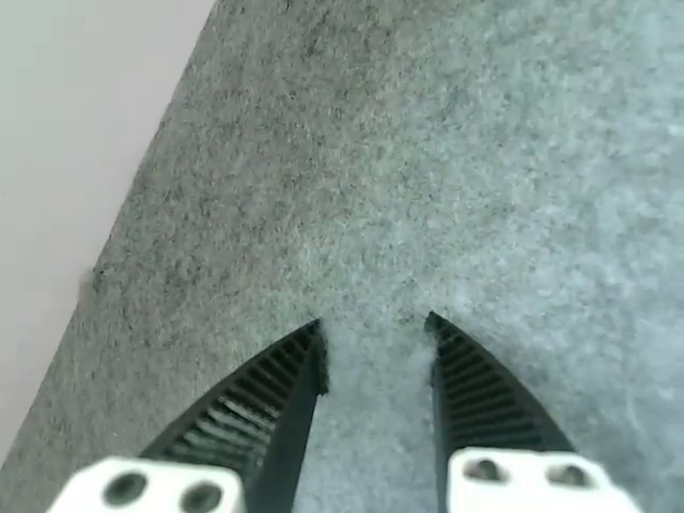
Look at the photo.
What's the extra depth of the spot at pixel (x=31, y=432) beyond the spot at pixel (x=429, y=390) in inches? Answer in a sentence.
The spot at pixel (x=31, y=432) sits 5.3 inches further back.
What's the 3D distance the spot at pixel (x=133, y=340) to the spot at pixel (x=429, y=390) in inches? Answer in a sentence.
It's about 5.6 inches.
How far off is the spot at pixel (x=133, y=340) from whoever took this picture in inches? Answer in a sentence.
Its depth is about 8.3 inches.
